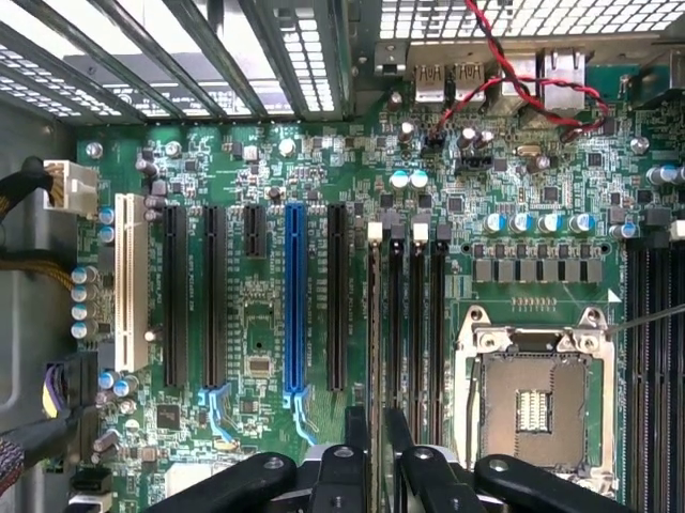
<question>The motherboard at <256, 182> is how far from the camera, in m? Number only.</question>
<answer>0.213</answer>
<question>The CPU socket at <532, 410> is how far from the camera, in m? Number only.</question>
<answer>0.205</answer>
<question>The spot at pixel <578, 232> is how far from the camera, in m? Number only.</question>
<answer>0.204</answer>
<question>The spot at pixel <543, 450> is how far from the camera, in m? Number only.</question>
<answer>0.204</answer>
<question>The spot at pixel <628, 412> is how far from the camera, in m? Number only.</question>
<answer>0.203</answer>
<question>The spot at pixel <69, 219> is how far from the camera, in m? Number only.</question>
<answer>0.214</answer>
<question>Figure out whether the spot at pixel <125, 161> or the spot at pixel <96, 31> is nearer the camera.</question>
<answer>spot at pixel <96, 31></answer>
